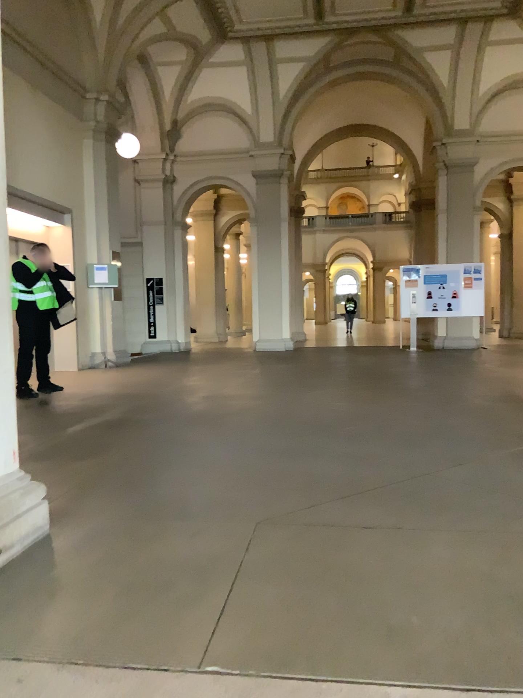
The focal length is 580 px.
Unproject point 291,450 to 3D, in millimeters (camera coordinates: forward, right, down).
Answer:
(3654, 196, 684)

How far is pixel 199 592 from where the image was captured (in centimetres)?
181

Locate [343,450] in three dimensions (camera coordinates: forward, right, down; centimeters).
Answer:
(364, 52, 68)

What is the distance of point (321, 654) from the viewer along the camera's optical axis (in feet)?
4.85

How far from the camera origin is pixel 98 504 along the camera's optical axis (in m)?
2.63

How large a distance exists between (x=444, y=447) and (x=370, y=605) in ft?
6.92

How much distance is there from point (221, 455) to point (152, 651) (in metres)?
2.03

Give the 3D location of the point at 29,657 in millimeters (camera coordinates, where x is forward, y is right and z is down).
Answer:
(1489, -592, 811)

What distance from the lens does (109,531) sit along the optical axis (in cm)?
231

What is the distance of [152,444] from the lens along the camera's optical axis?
3820 mm

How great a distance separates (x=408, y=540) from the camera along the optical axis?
2.20 metres

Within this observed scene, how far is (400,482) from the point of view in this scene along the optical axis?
2936 mm

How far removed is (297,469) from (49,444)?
168 cm

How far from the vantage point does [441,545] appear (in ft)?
7.03

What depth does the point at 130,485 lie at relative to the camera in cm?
293

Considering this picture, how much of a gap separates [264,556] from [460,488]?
4.01ft

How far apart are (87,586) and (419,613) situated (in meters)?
1.03
